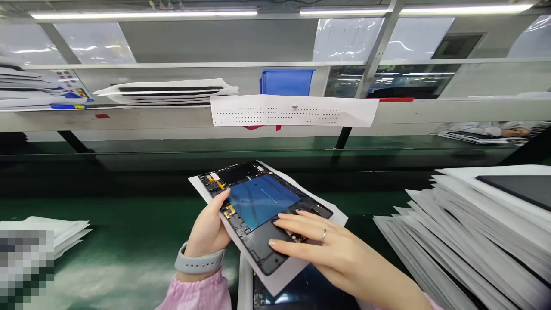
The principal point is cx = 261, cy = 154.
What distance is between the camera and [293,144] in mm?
1173

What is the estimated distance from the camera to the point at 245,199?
24.7cm

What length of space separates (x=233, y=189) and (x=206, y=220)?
0.088m

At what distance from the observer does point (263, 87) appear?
1.826 feet

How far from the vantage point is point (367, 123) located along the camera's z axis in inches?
9.81

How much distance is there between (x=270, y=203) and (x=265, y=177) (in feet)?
0.280

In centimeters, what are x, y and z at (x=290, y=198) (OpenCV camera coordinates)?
(5.6, 11.5, 26.1)

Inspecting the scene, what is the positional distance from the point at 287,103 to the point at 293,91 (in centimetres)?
41.6

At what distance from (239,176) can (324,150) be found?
0.987 meters

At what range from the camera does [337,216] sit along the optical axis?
24.6cm

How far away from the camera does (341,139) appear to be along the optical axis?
100.0 centimetres

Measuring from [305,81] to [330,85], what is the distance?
10.627ft

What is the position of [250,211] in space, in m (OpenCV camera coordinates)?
(-0.020, 0.129, 0.226)

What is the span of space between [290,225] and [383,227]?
0.402 m

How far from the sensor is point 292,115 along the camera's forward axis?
9.70 inches

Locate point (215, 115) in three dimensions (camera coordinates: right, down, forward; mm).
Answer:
(-82, -89, 230)

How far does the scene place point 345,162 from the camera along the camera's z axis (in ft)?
3.595

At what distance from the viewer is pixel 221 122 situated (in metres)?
0.236
